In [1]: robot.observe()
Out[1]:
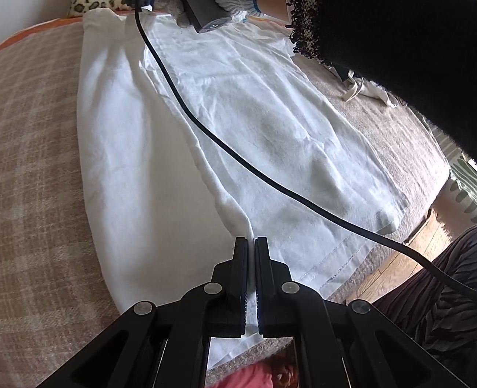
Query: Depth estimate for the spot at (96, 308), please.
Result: 10.3 cm
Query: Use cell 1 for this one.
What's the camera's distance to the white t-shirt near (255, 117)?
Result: 22.5 cm
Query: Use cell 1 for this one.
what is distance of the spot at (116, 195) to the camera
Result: 13.9 cm
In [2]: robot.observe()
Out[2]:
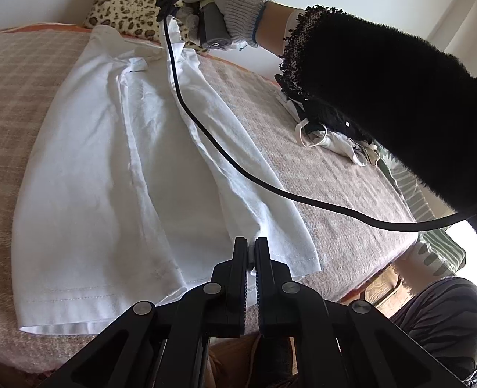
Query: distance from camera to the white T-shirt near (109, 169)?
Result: 16.3 cm
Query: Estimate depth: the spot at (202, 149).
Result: 22.7 cm
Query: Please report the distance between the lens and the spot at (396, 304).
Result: 83.1 cm
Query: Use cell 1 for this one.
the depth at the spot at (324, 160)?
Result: 21.7 cm
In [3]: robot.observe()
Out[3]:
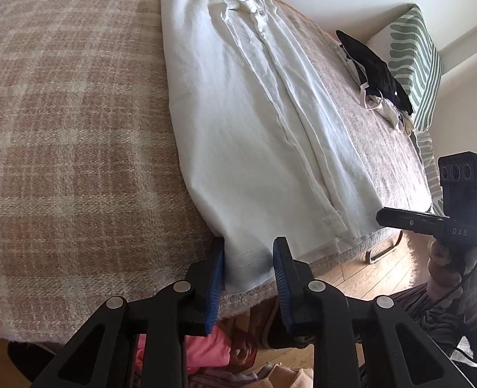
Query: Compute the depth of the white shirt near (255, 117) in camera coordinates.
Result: 17.3 cm
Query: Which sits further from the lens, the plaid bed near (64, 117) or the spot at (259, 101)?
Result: the spot at (259, 101)
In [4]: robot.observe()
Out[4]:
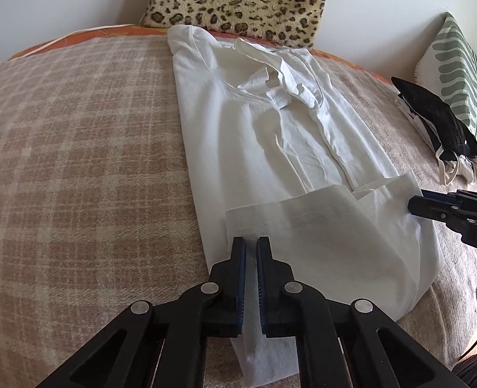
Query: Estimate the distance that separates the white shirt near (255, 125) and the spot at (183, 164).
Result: 7.1 cm
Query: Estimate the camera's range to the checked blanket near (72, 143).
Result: 15.0 cm
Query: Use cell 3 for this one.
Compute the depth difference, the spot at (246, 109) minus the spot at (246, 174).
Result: 2.4 cm
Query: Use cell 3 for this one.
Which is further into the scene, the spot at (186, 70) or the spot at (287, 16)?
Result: the spot at (287, 16)
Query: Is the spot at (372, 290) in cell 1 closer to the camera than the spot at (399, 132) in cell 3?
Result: no
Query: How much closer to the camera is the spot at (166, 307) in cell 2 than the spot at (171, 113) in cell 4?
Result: 12.0 cm
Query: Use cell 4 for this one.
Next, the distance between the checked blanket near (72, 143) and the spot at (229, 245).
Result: 15.3 cm
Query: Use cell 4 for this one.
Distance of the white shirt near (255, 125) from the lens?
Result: 18.9 cm
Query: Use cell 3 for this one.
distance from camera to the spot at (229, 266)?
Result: 11.9 cm
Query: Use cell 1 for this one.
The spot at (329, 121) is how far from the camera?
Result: 27.3 cm
